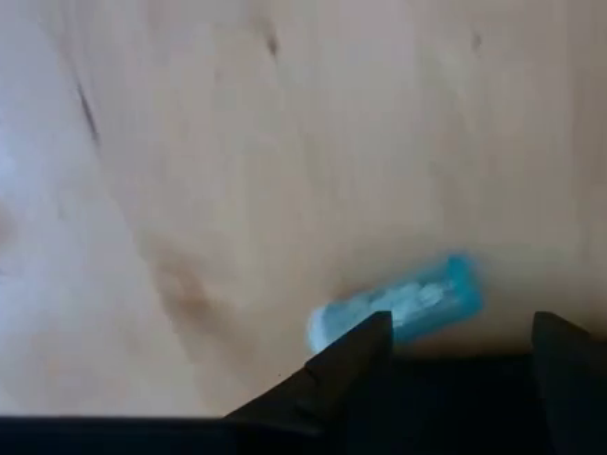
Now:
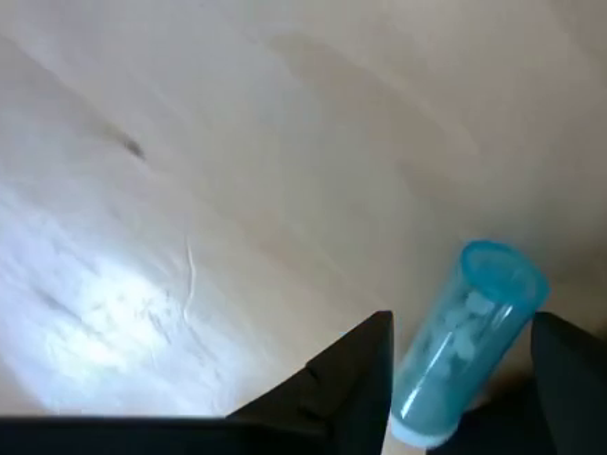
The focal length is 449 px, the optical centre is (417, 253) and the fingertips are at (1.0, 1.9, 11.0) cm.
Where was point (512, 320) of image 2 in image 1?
[455, 307]
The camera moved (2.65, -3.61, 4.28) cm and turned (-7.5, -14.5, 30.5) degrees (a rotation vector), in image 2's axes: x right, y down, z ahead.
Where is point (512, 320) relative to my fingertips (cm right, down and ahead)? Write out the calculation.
In image 1: (455, 307)
Lens distortion: small
Corrected for the turn = (455, 307) rotated by (7.5, 14.5, -30.5) degrees = (577, 193)
Disparity in y = 193 - 320 = -127 px
Pixels from centre = 193 - 253 = -60 px
Depth = (focal length × move down - pixels from centre × move ahead) / disparity = (449 × (-3.61) - (-60) × 4.28) / (-127) = (-1620.89 - (-256.8)) / (-127) = -1364.09 / (-127) = 10.7 cm
Right of the camera = (x - centre x) × depth / focal length = (512 - 417) × 10.7 / 449 = 2.3 cm
Down from the camera = (y - centre y) × depth / focal length = (320 - 253) × 10.7 / 449 = 1.6 cm
From the fingertips = (right, down, depth) - fingertips = (2.3, 1.6, 10.7) - (1.0, 1.9, 11.0) = (1.3, -0.3, -0.3) cm
If I closed now, would that point be between the fingertips? yes
